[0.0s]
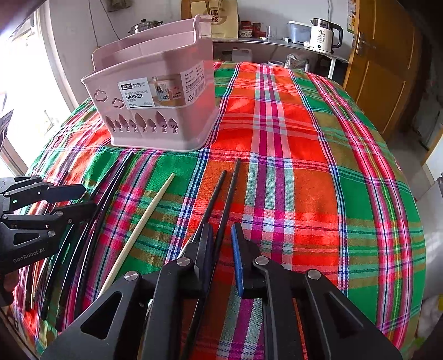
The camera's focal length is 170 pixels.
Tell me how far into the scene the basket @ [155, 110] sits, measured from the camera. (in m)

0.149

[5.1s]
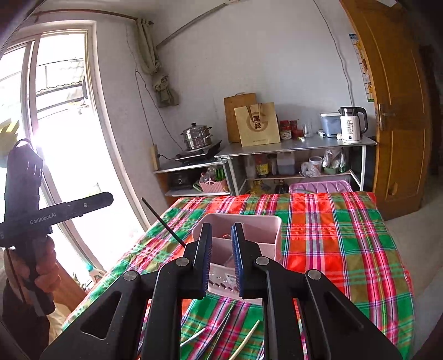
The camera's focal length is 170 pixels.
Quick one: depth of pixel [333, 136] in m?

1.074

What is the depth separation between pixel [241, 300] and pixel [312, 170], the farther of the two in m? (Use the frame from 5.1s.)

1.011

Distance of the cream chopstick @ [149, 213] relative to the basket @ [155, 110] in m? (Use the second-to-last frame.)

0.099

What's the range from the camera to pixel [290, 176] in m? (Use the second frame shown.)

1.401

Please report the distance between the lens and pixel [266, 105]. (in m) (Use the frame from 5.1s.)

1.130

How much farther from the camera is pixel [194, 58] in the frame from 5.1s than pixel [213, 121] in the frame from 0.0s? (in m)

1.153

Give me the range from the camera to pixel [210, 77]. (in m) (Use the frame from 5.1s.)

1.411

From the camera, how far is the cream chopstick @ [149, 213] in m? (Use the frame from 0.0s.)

0.138

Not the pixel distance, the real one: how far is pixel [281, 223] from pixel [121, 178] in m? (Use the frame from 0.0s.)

0.166

